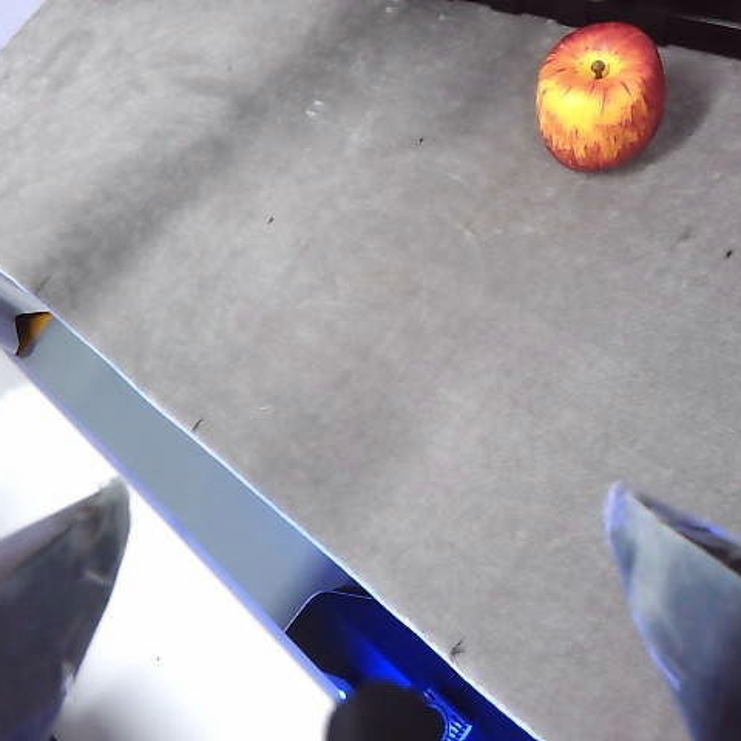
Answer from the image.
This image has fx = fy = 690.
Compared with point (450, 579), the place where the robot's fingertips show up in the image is higher.
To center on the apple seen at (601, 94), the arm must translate right.
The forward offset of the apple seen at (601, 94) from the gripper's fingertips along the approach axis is 27.6 centimetres.
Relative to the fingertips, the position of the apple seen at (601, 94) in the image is higher.
